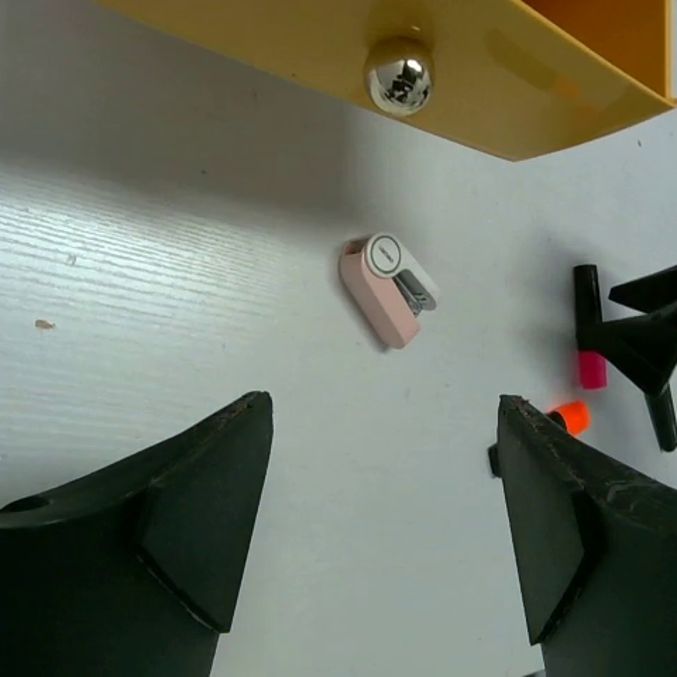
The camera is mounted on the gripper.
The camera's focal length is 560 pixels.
Question: What is the projected distance from the fingertips to the clip along the approach direction?
Answer: Roughly 0.143 m.

